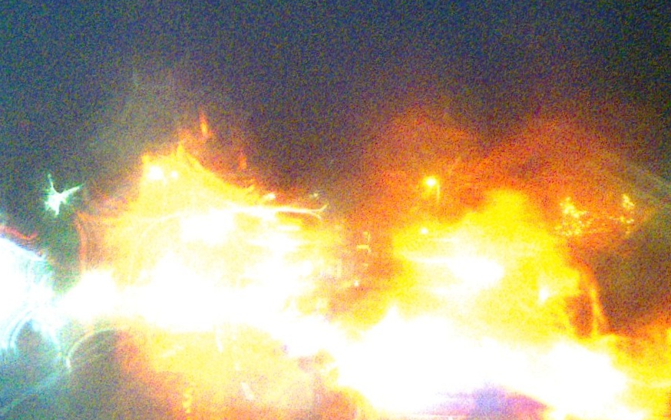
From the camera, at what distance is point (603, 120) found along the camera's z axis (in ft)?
91.5

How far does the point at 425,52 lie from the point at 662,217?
20.2 ft

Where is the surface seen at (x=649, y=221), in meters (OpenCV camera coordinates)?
(7.70, 0.31, 31.74)

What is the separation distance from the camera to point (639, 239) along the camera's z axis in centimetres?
3205

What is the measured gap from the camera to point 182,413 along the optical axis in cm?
1464

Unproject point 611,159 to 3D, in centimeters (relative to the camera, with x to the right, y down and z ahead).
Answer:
(597, -104, 2803)

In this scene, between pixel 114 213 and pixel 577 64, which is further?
pixel 114 213

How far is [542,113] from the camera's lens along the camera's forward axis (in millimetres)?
28178

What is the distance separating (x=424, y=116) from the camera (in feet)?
93.1

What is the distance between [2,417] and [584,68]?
1758 centimetres

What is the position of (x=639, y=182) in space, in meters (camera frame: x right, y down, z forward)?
(7.59, -0.63, 32.30)

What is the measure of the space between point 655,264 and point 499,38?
5789 mm

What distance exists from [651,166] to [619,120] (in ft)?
13.7

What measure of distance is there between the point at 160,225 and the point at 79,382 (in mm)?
45722

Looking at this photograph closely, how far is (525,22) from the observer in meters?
28.0

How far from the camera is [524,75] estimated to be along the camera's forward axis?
92.4 ft

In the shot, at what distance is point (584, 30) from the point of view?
2800 centimetres

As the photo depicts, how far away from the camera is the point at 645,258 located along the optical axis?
1101 inches

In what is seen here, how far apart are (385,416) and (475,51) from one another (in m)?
19.6
